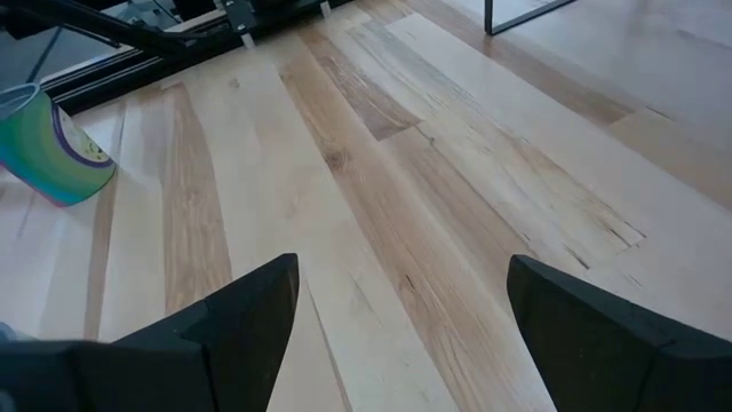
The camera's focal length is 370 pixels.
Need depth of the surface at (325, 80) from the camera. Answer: 37.2 cm
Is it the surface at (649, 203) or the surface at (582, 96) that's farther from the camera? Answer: the surface at (582, 96)
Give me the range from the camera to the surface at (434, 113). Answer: 30.0 cm
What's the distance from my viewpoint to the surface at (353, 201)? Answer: 25.6 cm
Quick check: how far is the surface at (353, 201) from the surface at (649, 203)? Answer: 17.5 cm
